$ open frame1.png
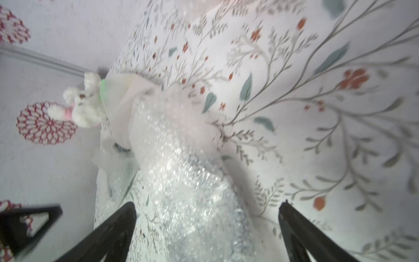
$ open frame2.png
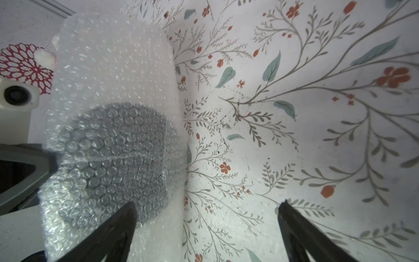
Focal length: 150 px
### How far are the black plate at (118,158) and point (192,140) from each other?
Roughly 10.4cm.

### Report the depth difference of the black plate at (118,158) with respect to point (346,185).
I'd say 4.0cm.

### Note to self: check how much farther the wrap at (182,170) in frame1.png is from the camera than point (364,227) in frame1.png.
Estimated 8.1cm.

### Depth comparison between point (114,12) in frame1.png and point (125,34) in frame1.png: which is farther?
Point (125,34) in frame1.png, by depth.

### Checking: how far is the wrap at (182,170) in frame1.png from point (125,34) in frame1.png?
60.5cm

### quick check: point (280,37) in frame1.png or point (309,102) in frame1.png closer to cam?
Point (309,102) in frame1.png is nearer.

